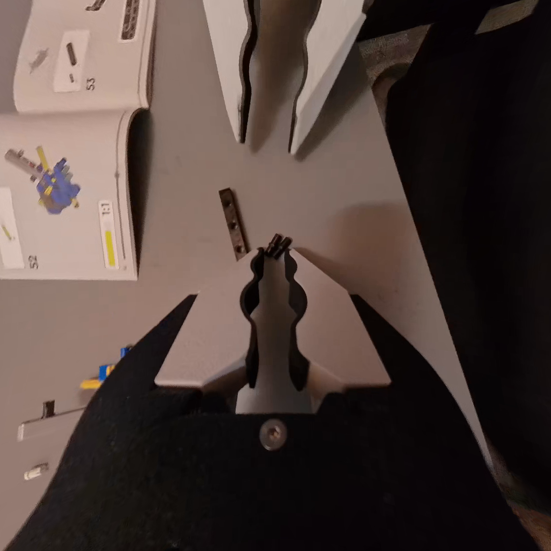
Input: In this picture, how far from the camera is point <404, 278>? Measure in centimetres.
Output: Roughly 14.7 cm
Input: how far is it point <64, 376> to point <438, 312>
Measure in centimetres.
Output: Roughly 24.9 cm
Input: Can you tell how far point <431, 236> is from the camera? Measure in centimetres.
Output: Roughly 16.3 cm
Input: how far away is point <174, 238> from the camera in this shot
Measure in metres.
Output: Roughly 0.162 m
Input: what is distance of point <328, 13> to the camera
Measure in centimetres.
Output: Roughly 10.2 cm
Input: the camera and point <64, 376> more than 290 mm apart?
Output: No
